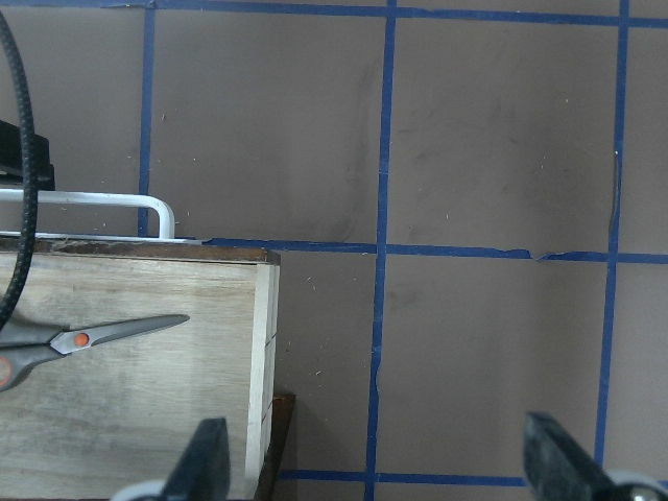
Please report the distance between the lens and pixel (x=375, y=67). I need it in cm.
48.9cm
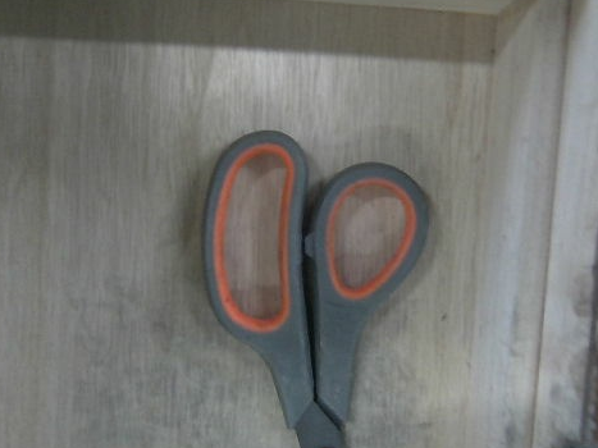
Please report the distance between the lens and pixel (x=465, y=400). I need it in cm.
21.8cm
